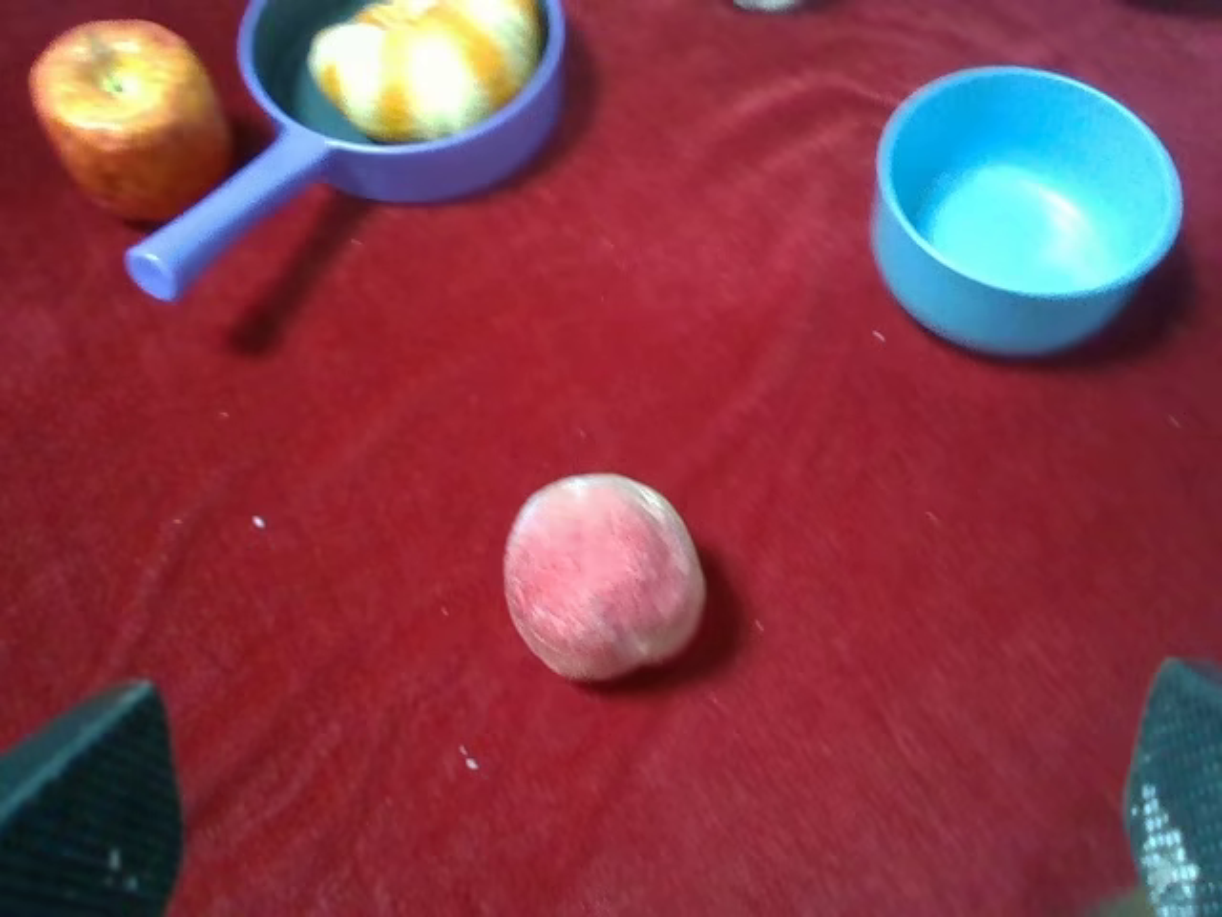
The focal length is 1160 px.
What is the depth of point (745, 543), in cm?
44.5
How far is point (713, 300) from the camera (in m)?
0.501
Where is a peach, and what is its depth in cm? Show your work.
Position in the image: (602, 575)
Edge pixels: (570, 478), (632, 671)
Size in pixels = √((632 - 570)² + (671 - 478)²) = 203 px
Real size ≈ 6.9 cm
Depth = focal length · real size / size in pixels = 1160 · 6.9 / 203 = 39.4 cm
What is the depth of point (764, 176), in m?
0.534
